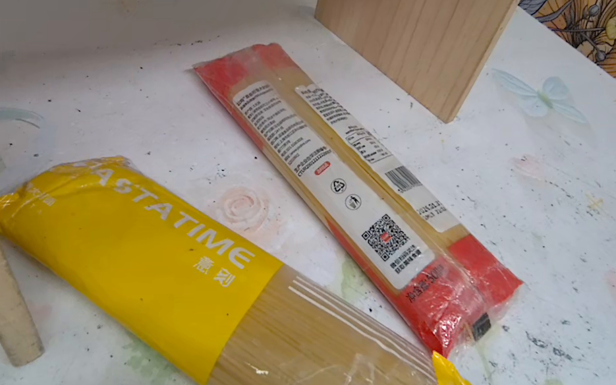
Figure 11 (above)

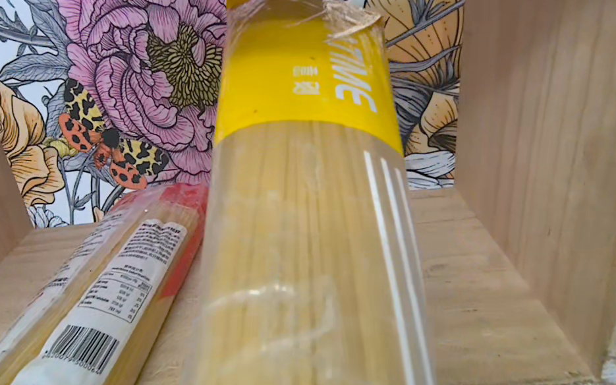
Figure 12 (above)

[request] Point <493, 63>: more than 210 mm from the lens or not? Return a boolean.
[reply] True
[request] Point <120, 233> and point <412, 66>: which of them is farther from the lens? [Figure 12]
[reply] Point <412, 66>
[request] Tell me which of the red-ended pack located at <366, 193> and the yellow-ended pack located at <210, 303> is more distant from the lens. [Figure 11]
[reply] The red-ended pack
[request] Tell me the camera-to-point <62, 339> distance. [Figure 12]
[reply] 213 mm
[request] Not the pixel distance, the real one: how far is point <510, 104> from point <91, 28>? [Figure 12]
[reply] 477 mm
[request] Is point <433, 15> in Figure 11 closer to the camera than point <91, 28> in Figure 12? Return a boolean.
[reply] True
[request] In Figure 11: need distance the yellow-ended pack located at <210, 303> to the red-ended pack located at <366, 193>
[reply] 133 mm
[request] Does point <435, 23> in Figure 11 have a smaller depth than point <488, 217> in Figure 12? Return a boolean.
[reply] False
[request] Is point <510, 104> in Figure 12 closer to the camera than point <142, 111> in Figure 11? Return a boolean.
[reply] True
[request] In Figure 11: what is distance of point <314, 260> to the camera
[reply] 299 mm
